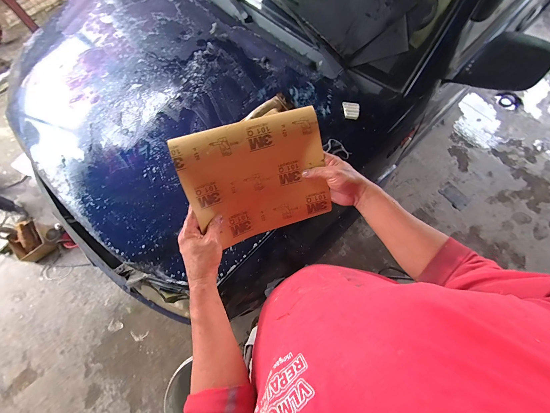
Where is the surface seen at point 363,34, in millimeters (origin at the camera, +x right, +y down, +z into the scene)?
(330, -638, 927)

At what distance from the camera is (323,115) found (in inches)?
35.31

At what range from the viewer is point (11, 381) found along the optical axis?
5.886 ft

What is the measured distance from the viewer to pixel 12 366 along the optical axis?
1827 mm

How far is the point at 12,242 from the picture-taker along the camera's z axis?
2.03 m

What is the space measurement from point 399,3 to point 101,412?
2791 millimetres

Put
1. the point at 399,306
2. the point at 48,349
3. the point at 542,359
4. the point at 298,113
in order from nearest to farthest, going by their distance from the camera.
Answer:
the point at 542,359
the point at 399,306
the point at 298,113
the point at 48,349

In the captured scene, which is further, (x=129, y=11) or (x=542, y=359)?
(x=129, y=11)

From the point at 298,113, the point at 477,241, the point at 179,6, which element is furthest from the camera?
the point at 477,241

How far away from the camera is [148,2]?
1142 mm

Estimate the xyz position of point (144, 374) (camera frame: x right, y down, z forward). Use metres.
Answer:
(-0.930, 1.199, 1.783)

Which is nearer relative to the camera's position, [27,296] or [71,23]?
[71,23]

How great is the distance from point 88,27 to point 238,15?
698 mm

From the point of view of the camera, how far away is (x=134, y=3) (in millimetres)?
1166

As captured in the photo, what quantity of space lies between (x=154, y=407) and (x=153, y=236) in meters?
1.59

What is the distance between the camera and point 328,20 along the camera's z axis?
984 millimetres

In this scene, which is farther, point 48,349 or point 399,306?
point 48,349

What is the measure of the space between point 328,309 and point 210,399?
20.5 centimetres

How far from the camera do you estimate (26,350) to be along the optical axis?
1.87m

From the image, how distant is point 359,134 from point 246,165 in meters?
0.58

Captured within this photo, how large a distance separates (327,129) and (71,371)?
93.56 inches

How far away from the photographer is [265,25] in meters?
1.07

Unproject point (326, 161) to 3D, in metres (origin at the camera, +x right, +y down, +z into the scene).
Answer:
(0.102, -0.090, 0.497)
